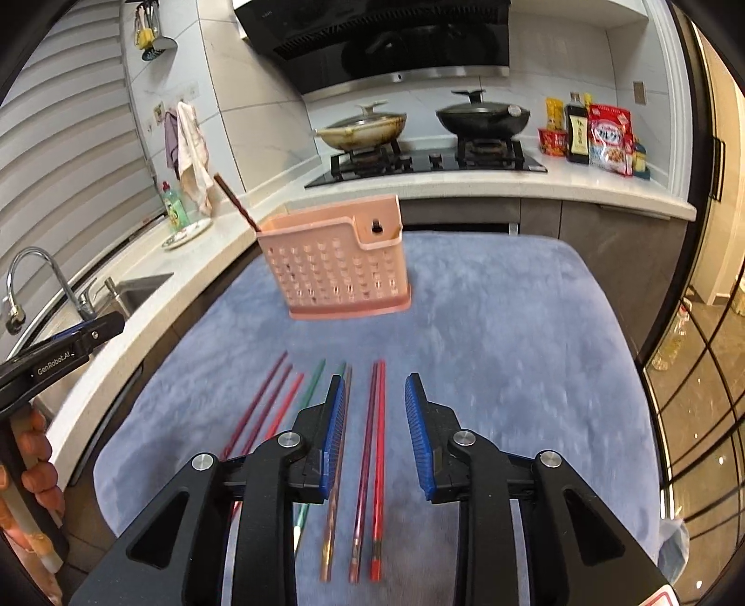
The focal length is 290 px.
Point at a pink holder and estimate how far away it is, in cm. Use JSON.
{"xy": [337, 265], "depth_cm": 35.7}
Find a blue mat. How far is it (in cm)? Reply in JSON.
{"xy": [512, 326], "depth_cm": 33.6}
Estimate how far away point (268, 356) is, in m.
0.37
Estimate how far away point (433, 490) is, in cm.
6.5
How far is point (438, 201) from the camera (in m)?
0.70
